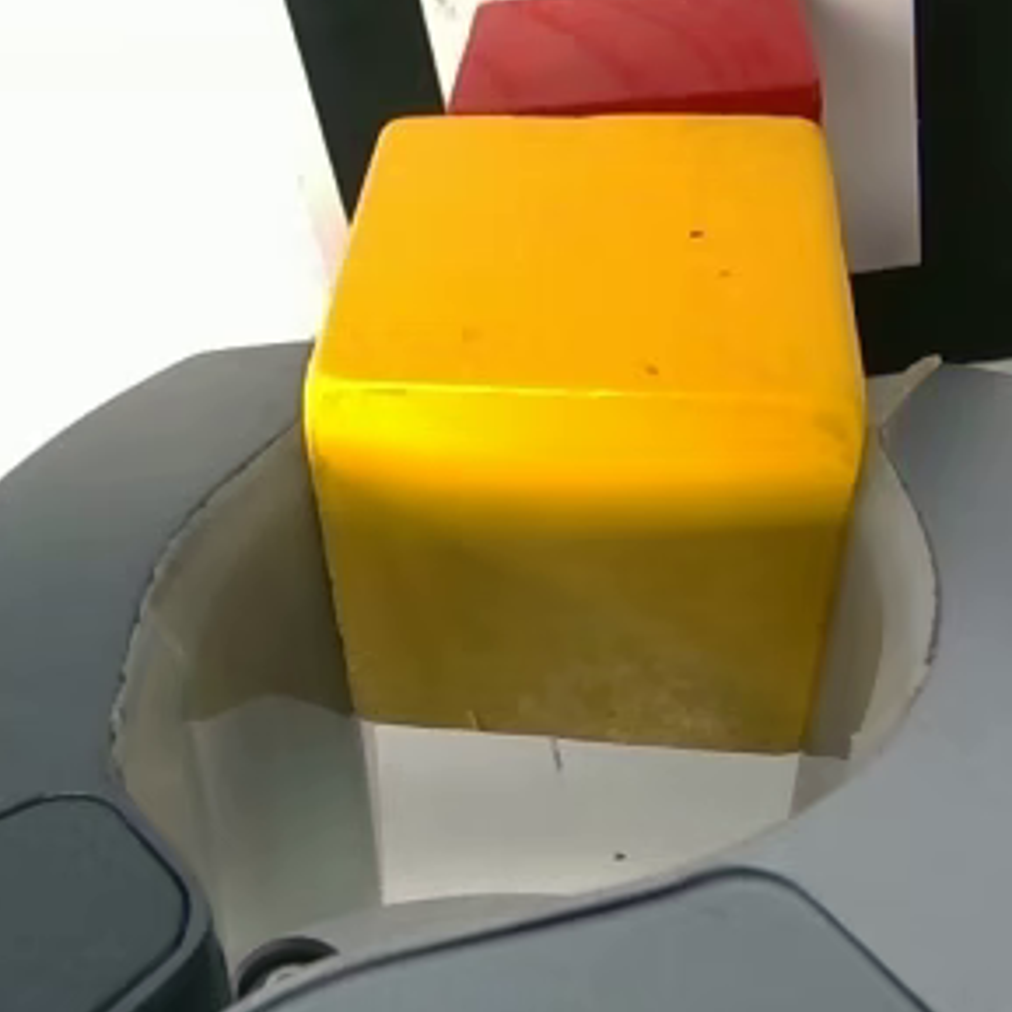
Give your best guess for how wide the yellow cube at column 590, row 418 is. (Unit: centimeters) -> Roughly 4.0 cm.
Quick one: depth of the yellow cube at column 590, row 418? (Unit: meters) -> Roughly 0.096 m.
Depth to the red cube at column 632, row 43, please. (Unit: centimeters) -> Roughly 16.0 cm.
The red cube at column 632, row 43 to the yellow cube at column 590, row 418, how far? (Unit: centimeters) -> Roughly 8.1 cm.
